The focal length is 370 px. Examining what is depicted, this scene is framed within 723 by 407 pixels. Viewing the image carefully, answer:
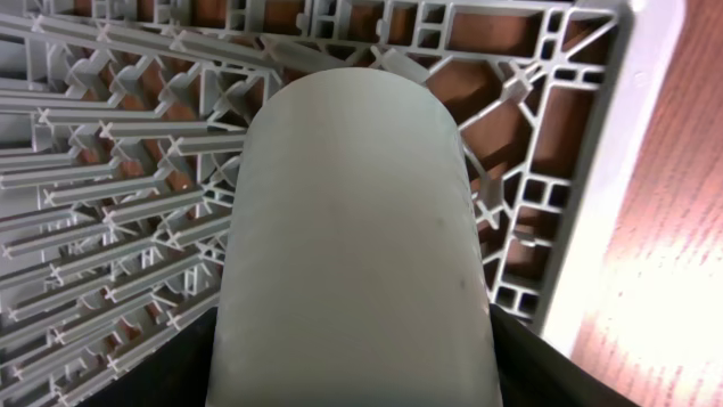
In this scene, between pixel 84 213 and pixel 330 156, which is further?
pixel 84 213

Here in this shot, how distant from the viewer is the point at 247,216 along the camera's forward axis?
8.7 centimetres

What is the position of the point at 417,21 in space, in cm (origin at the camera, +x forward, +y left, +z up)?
(21.4, -3.2, 10.6)

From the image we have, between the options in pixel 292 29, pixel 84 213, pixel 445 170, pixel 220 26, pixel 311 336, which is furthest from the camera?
pixel 84 213

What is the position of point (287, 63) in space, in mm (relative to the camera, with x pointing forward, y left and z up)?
(227, 46, 86)

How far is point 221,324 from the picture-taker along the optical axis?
79 mm

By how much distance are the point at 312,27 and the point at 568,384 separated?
0.763 feet

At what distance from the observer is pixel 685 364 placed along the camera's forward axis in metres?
0.212

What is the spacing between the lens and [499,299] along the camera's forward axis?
229 millimetres

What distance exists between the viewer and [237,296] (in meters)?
0.077

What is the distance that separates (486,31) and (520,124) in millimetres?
57

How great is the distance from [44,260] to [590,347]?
18.40 inches

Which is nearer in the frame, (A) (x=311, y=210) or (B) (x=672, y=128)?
(A) (x=311, y=210)

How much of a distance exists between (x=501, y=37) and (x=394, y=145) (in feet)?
0.533

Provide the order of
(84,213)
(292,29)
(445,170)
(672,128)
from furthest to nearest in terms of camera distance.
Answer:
(84,213), (292,29), (672,128), (445,170)

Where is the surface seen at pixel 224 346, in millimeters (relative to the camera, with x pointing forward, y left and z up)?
(74, 28, -29)

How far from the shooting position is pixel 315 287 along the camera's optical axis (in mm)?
70

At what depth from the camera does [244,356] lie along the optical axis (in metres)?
0.069

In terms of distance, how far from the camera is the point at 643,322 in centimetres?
21.5

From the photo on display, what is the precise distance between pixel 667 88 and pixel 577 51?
50mm

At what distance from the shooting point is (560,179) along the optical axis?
0.204 m

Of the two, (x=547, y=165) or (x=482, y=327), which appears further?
(x=547, y=165)
